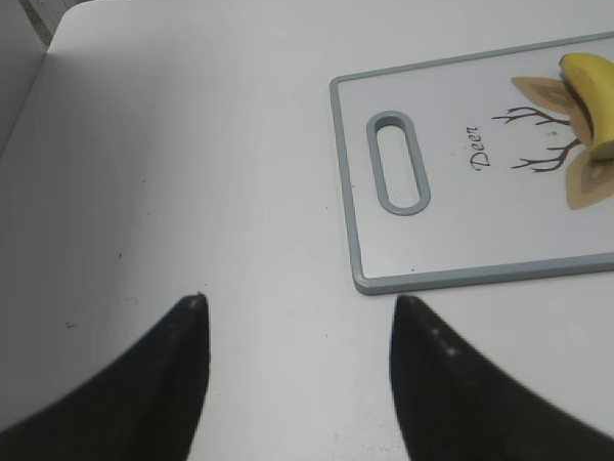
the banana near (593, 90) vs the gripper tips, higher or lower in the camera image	Higher
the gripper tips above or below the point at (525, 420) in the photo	Above
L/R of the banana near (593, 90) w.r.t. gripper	Right
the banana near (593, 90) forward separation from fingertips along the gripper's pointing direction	0.294 m
